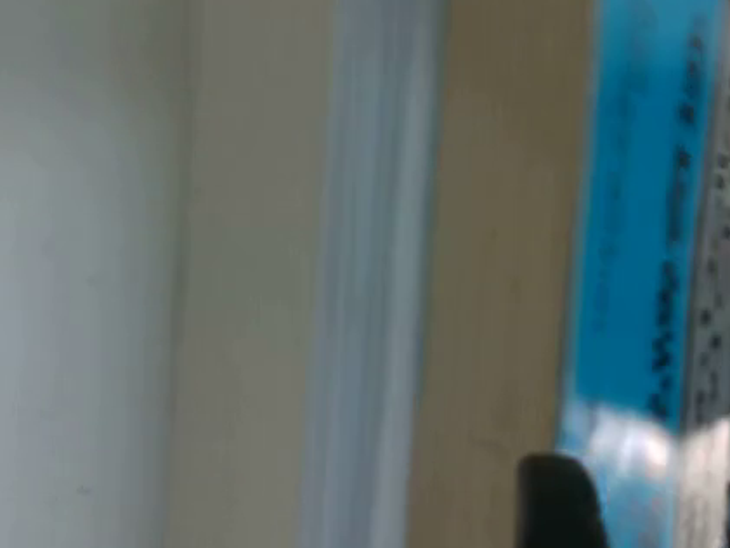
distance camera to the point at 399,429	16 centimetres
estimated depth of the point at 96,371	17 centimetres
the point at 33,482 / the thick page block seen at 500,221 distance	8 centimetres
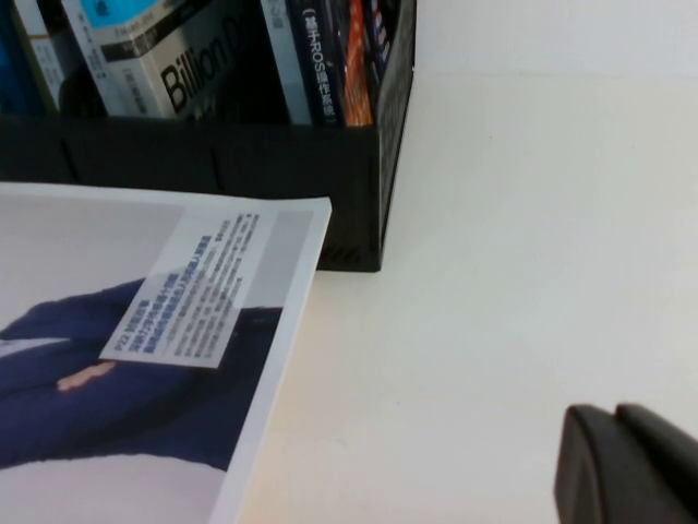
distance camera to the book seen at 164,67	34 centimetres
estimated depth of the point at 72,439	24 centimetres
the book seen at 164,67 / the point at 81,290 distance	12 centimetres
